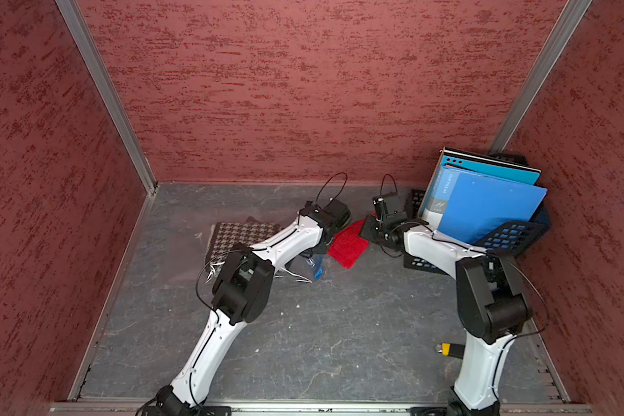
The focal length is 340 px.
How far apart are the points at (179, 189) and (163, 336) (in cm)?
53.5
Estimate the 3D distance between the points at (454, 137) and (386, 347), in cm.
70.2
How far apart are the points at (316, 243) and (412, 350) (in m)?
0.40
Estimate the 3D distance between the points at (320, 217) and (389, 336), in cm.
38.7
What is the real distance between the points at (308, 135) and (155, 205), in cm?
58.1
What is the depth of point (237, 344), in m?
0.87
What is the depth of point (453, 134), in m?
1.10
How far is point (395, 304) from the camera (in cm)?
94.7
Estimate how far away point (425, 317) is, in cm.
92.8
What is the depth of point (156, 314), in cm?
92.1
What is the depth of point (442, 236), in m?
0.66
